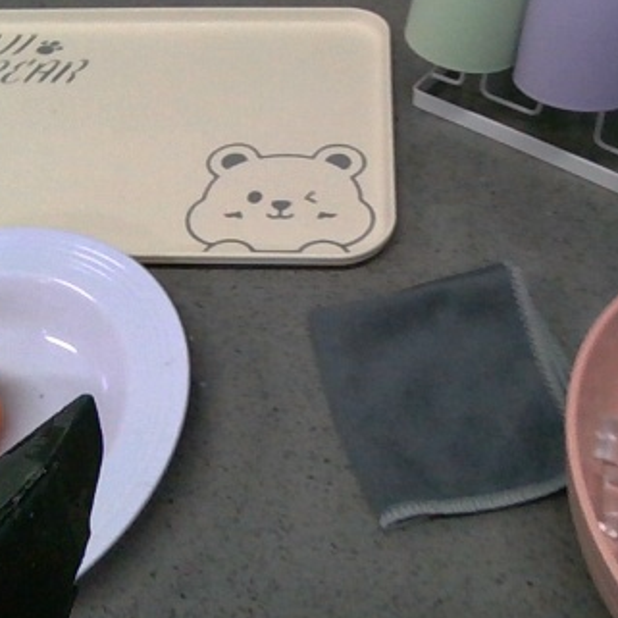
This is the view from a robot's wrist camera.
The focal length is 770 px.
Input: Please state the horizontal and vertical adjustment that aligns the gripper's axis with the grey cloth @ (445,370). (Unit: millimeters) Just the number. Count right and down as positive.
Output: [45, 184]
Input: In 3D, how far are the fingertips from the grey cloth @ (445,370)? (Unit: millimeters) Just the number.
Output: 300
